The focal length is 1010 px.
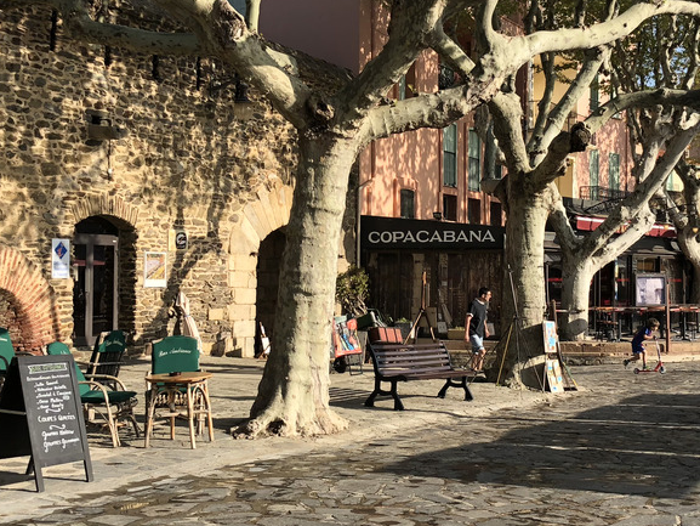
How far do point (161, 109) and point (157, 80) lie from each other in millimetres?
524

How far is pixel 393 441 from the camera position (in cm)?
1001

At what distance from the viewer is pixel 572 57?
78.0 feet

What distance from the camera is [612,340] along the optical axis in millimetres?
23195

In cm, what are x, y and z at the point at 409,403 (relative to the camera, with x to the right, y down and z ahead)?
(77, 181, 1300)

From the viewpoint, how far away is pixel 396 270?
76.8 ft

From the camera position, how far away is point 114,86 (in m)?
17.4

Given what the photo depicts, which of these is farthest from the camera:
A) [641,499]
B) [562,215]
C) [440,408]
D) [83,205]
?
[562,215]

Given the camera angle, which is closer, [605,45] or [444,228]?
[605,45]

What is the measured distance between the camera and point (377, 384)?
12740 millimetres

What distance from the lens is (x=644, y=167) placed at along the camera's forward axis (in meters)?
21.2

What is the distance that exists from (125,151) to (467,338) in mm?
7380

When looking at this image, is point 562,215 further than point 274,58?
Yes

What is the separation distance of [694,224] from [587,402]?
15648 millimetres

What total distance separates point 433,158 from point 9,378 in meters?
19.4

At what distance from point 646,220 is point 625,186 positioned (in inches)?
681

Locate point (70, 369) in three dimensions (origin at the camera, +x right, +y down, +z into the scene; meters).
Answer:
(-2.15, 0.82, 7.89)

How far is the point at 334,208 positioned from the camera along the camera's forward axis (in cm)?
1029

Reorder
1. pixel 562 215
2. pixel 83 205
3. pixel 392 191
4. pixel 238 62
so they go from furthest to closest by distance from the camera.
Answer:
pixel 392 191 > pixel 562 215 > pixel 83 205 > pixel 238 62

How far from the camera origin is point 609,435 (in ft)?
32.9

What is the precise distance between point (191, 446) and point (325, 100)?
363 cm

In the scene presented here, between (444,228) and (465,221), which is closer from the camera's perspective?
(444,228)

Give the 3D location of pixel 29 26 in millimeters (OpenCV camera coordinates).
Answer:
(-5014, -3711, 15943)
